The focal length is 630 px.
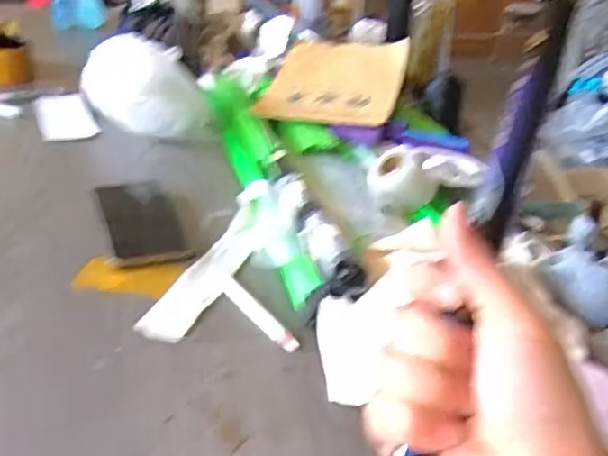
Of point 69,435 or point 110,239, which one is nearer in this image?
point 69,435

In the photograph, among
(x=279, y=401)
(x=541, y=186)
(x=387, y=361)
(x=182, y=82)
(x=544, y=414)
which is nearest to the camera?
(x=544, y=414)

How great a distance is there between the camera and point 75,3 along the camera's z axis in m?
1.346

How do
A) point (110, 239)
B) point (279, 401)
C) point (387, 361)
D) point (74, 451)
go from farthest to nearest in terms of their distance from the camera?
point (110, 239) → point (279, 401) → point (74, 451) → point (387, 361)

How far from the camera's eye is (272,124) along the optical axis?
85.0 cm

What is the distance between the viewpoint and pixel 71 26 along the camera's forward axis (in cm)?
136.9

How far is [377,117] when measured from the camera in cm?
83.6

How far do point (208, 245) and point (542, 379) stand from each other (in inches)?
17.05

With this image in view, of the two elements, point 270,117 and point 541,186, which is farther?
point 541,186

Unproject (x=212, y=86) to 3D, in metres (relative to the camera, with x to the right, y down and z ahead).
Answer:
(-0.147, -0.226, 1.018)

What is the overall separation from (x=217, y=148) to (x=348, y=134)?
0.562ft

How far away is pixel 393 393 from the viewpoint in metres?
0.239

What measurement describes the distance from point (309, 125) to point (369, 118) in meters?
0.083

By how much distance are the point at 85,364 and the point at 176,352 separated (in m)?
0.065

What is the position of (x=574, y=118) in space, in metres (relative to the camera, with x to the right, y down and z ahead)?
(1.035, -0.420, 2.371)

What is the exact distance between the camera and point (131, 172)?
2.479ft

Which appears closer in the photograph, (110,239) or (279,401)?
(279,401)

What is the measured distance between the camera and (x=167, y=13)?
125.5 cm

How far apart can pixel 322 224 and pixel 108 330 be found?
0.621 ft

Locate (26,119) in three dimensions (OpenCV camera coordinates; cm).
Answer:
(-39.3, -15.4, 91.2)

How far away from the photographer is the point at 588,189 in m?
1.435

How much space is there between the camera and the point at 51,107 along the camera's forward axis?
933mm

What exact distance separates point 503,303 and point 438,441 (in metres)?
0.057
